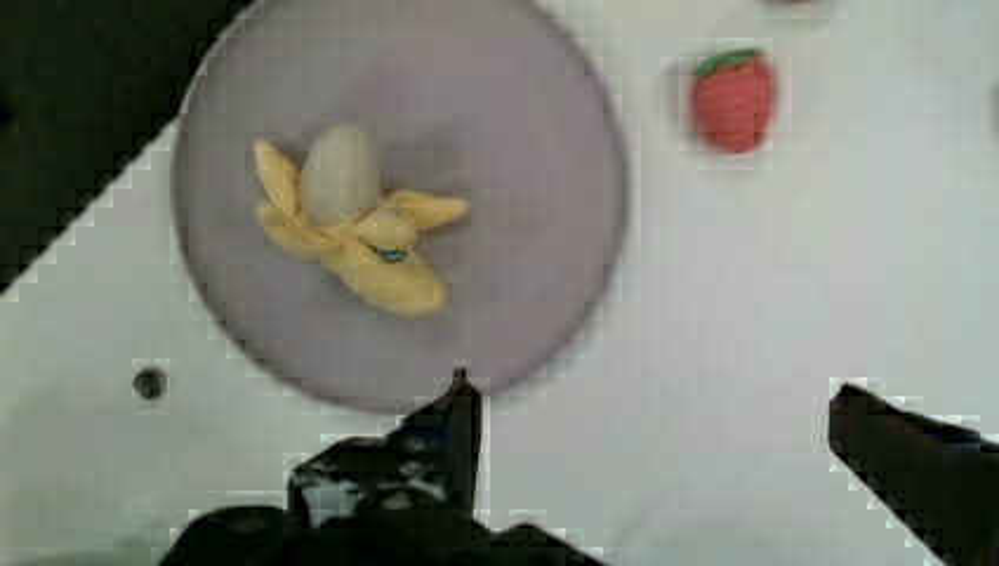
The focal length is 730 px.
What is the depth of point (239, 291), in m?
0.402
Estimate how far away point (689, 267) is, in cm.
41.8
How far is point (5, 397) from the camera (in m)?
0.414
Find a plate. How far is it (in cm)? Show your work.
Location: (462, 76)
Opposite edges: (175, 206), (625, 206)
Size in the image = 625 - 175 = 450 px
Physical size ≈ 24.8 cm
Distance = focal length * physical size / size in the image = 730 * 24.8 / 450 = 40.2 cm
